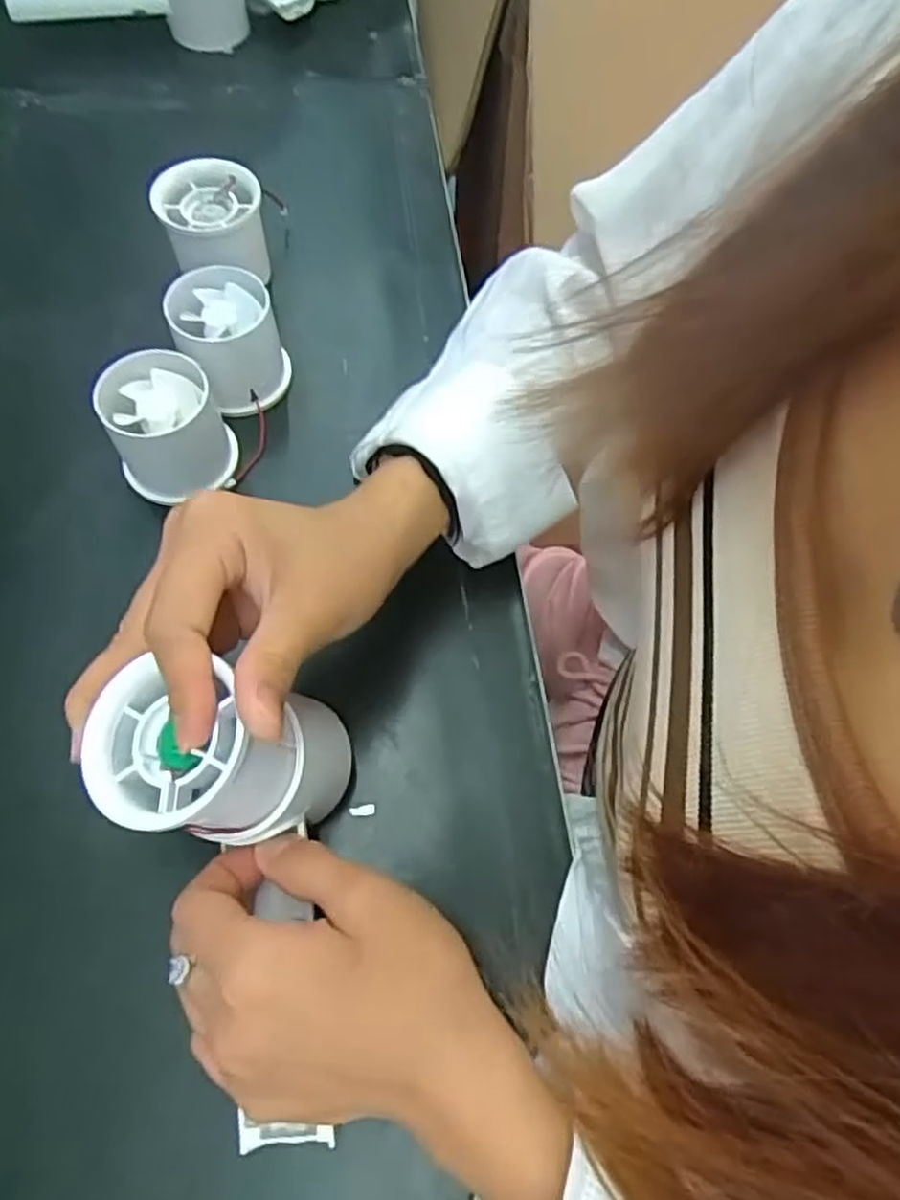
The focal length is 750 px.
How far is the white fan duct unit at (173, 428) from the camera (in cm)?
36.6
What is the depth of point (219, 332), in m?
0.364
